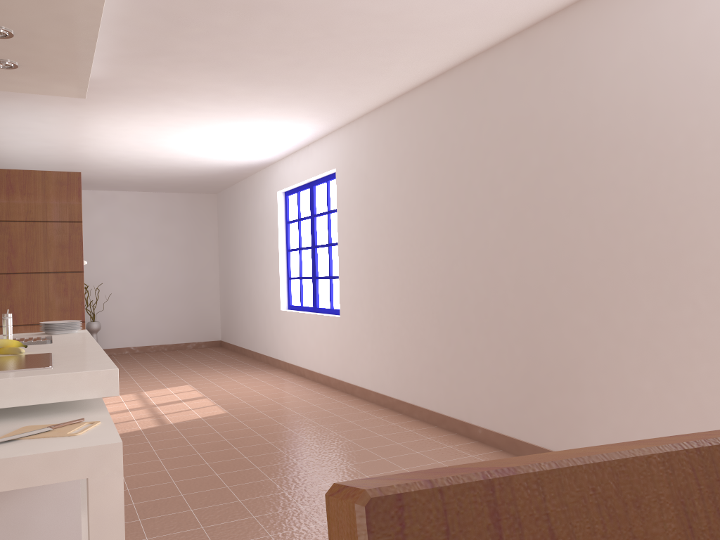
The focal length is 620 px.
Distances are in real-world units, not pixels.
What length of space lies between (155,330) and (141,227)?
1.61m

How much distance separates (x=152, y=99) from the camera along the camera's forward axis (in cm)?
477

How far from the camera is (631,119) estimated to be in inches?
117

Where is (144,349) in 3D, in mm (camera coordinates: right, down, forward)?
(-3340, 1226, 9663)

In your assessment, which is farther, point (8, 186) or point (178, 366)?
point (178, 366)

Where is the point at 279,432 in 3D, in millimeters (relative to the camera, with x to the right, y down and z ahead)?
(-575, 1163, 4456)

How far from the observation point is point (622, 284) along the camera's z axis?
9.95ft

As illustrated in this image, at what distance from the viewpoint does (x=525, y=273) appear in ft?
12.0

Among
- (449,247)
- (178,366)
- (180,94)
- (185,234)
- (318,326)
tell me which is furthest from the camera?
(185,234)

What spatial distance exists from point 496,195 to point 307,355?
11.5ft

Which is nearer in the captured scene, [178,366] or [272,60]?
[272,60]

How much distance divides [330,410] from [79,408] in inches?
118

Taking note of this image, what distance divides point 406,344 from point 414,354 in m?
0.13

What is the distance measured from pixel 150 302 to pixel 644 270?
27.0 ft

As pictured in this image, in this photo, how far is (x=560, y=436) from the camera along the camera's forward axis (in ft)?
11.2

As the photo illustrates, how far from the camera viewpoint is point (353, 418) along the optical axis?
190 inches

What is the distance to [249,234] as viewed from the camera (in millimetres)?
8603

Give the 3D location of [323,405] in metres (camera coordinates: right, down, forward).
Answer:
(-0.32, 1.16, 5.35)

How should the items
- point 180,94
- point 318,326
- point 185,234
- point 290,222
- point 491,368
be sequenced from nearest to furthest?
point 491,368
point 180,94
point 318,326
point 290,222
point 185,234

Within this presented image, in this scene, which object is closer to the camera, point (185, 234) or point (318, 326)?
point (318, 326)

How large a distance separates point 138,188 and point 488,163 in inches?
270

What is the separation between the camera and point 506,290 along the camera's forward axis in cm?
380

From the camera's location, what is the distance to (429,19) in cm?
341
